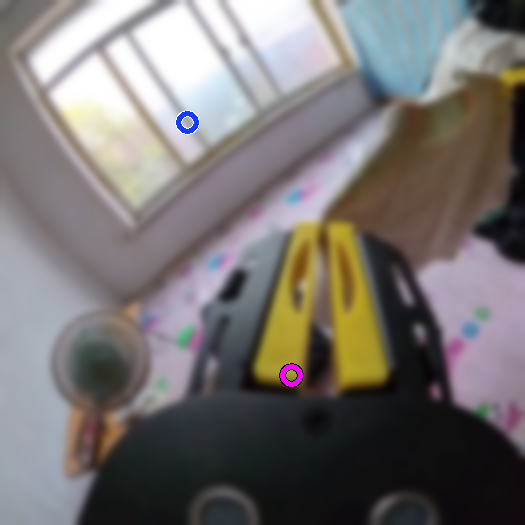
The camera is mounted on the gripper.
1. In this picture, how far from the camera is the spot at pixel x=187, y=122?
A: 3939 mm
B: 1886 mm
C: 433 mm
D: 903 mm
B: 1886 mm
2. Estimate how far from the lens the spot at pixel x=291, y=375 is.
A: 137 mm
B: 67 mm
B: 67 mm
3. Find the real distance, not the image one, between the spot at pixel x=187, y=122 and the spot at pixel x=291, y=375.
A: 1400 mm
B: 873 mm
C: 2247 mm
C: 2247 mm
